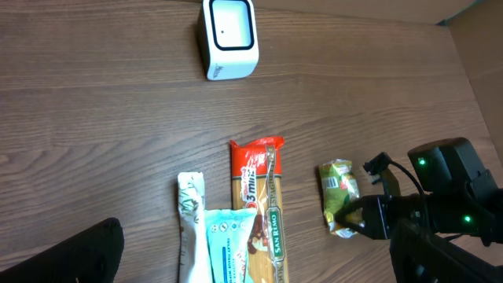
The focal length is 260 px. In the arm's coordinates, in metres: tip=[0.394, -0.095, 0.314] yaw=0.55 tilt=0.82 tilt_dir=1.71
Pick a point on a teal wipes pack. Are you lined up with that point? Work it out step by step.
Teal wipes pack: at (229, 223)
Where the gripper would land if lowered vertically: (167, 218)
Error right in the picture: about 0.086 m
Error up in the picture: about -0.007 m
Picture right, in the arm's axes = (cos(yaw), sin(yaw)) = (cos(0.55), sin(0.55)) = (0.853, 0.523)
Picture up, in the arm's axes = (-sin(yaw), cos(yaw)) = (-0.523, 0.853)
Move = error right * picture right + error up * picture up = 0.086 * (0.853, 0.523) + (-0.007) * (-0.523, 0.853) = (0.077, 0.039) m
New position = tip + move = (0.394, -0.095) + (0.077, 0.039) = (0.471, -0.056) m
Length of the move = sqrt(0.077^2 + 0.039^2) = 0.086 m
Lined up (within 0.02 m)? 0.086 >= 0.02, so no
